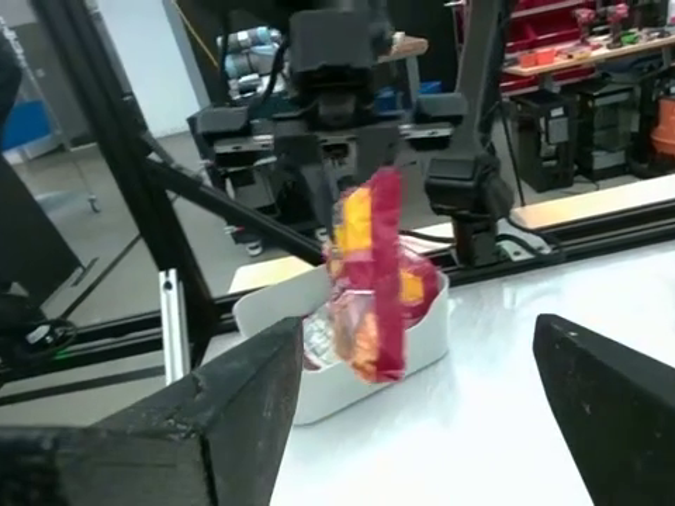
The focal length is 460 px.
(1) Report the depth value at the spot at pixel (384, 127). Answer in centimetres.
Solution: Roughly 30.1 cm
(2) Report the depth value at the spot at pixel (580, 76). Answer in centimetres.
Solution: Roughly 274.0 cm
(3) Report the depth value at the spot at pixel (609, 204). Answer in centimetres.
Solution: Roughly 62.8 cm
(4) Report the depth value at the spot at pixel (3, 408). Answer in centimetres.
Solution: Roughly 205.1 cm
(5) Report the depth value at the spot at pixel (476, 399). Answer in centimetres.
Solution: Roughly 39.5 cm
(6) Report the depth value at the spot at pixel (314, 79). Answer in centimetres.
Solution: Roughly 28.2 cm
